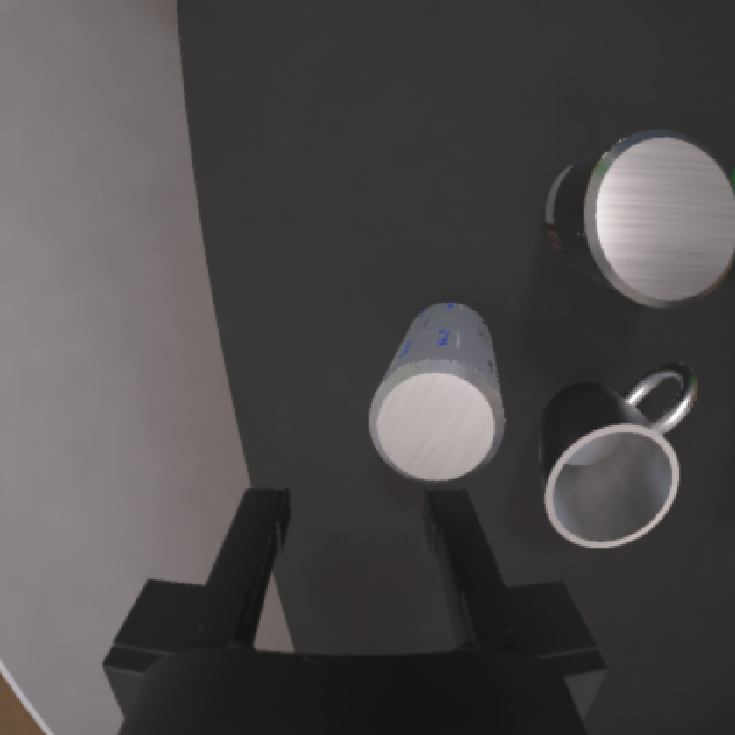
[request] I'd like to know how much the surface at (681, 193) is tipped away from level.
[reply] 0 degrees
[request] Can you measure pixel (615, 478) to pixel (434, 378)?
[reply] 0.182 meters
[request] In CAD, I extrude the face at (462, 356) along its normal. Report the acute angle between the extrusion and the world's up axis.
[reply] 89 degrees
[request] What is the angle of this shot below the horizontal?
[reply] 70 degrees
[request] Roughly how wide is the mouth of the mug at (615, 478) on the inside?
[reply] 0.066 meters
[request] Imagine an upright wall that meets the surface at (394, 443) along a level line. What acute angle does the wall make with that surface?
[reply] 90 degrees
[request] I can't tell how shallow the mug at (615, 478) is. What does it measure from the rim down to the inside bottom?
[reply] 0.079 meters
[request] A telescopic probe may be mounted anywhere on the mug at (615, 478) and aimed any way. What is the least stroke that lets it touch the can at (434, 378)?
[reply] 0.043 meters
